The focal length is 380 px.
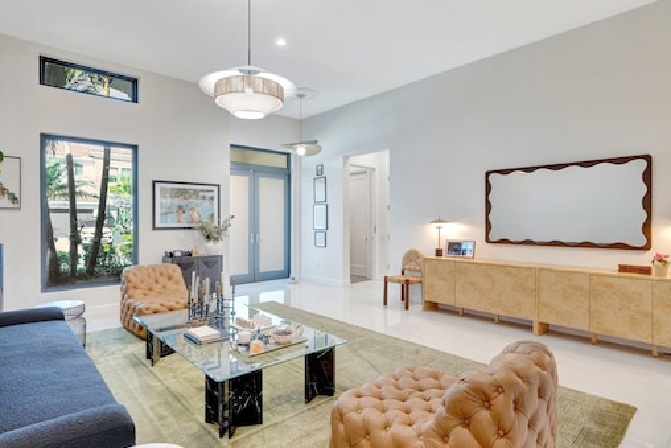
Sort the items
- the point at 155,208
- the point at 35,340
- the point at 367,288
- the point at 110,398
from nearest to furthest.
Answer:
the point at 110,398 < the point at 35,340 < the point at 155,208 < the point at 367,288

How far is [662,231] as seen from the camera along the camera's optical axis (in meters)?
4.10

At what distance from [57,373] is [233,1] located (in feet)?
12.1

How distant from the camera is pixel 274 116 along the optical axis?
811cm

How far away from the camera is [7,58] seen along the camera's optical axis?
15.5 feet

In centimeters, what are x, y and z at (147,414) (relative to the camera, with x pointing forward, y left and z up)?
(266, 133, -134)

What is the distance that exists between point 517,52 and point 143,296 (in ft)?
18.4

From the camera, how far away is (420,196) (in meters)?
6.31

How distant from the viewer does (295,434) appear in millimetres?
2452

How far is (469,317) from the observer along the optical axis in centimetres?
541

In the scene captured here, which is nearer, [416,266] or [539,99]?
[539,99]

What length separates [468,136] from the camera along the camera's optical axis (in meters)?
5.69

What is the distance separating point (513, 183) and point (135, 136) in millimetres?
5498

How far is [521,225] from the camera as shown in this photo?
513cm

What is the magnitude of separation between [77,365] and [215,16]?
3.73 metres

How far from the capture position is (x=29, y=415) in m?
1.71

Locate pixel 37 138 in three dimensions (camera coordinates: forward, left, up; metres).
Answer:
(4.95, 3.90, 1.12)

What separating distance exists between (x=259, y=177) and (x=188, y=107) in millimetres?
2288

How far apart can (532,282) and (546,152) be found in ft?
5.43

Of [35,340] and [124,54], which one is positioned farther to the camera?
[124,54]

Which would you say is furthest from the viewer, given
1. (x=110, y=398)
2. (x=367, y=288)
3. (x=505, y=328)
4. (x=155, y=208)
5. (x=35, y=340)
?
(x=367, y=288)

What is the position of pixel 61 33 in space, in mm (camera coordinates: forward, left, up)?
(4671, 3372, 2336)

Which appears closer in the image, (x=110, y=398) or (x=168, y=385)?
(x=110, y=398)
